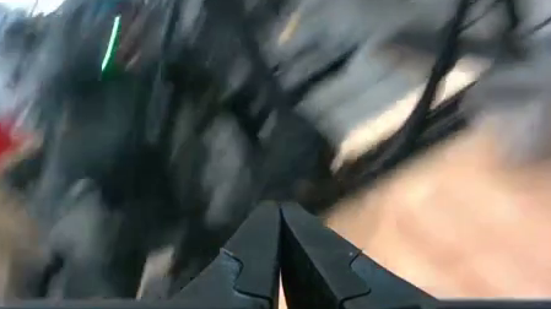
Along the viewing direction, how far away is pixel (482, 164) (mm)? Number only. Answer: 582
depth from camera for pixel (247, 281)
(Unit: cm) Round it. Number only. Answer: 6
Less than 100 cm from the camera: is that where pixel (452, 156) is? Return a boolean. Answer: true
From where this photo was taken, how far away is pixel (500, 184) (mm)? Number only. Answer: 541
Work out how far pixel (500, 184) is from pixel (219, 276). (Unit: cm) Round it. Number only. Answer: 56
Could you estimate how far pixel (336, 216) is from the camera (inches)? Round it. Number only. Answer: 26
